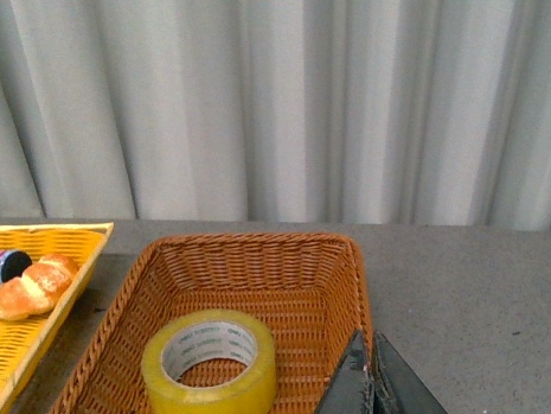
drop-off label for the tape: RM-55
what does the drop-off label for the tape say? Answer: RM-55
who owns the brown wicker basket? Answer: can't tell from the photo
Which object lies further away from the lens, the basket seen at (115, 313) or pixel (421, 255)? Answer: pixel (421, 255)
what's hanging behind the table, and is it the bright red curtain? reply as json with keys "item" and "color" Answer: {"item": "curtain", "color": "light grey or white, not bright red"}
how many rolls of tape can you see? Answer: just one
